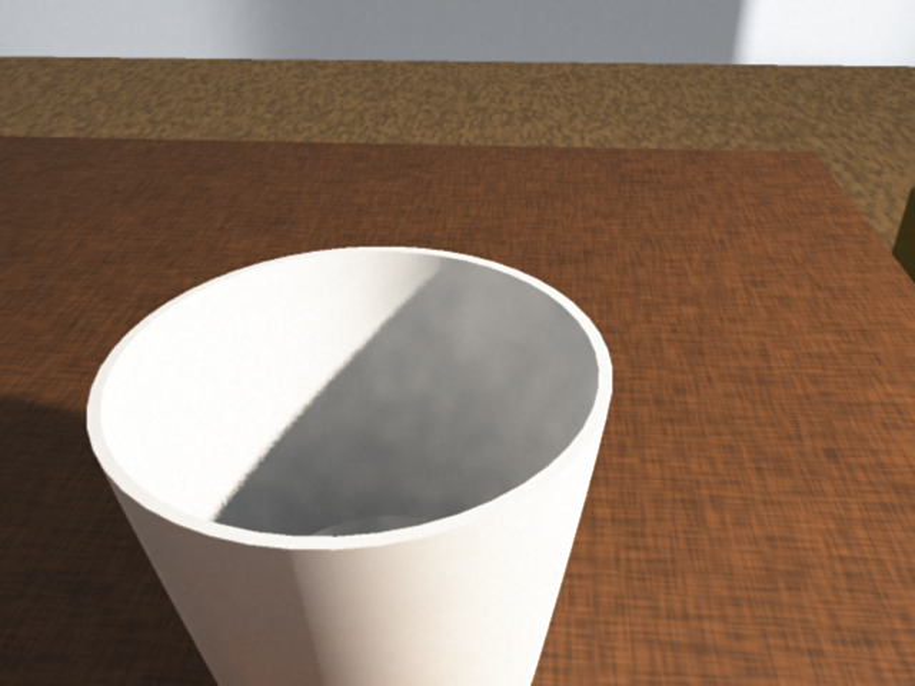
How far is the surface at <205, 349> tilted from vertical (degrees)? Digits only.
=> 7
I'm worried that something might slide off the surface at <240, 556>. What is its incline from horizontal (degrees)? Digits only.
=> 84
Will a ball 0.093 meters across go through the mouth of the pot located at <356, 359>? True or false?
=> true
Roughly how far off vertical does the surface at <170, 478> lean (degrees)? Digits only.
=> 7
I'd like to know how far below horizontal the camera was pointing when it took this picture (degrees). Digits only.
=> 33
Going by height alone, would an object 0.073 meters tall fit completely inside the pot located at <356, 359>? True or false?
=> true
